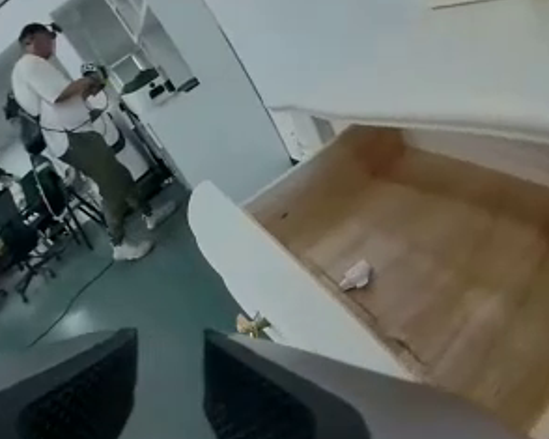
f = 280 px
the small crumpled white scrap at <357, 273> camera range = 1 foot
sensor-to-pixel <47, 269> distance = 7 feet
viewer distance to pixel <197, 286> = 4 feet
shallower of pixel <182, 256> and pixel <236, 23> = pixel <236, 23>
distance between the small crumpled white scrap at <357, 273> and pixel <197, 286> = 4 feet
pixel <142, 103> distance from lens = 7 feet
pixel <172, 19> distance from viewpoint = 4 feet
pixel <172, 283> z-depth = 5 feet
